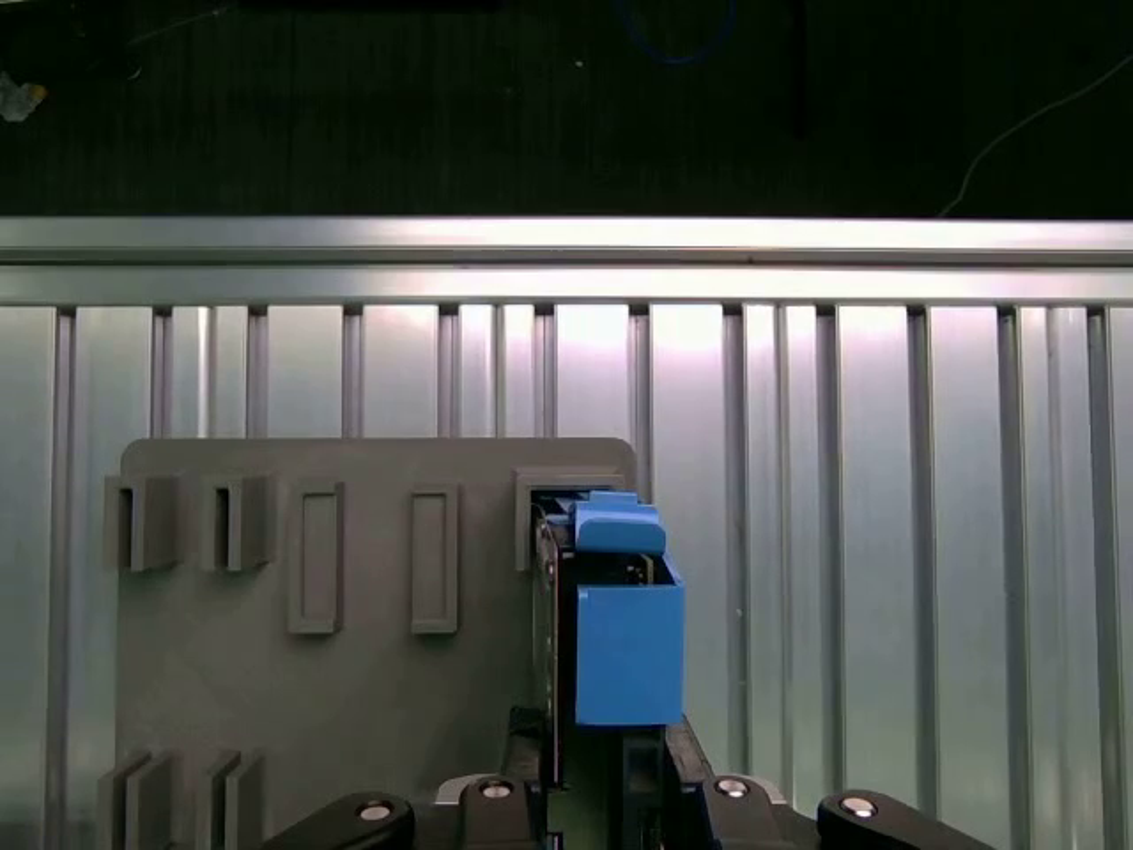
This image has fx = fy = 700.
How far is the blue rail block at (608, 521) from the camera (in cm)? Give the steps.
Physical span ≈ 1.6 cm
Edges: (576, 520), (661, 524)
Span in the image = sqrt((661 - 576)^2 + (524 - 520)^2) = 85 px
Depth = focal length * physical span / span in the image = 700 * 1.6 / 85 = 13.2 cm
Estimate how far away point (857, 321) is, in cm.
29.7
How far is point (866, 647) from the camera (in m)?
0.293
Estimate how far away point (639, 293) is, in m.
0.293
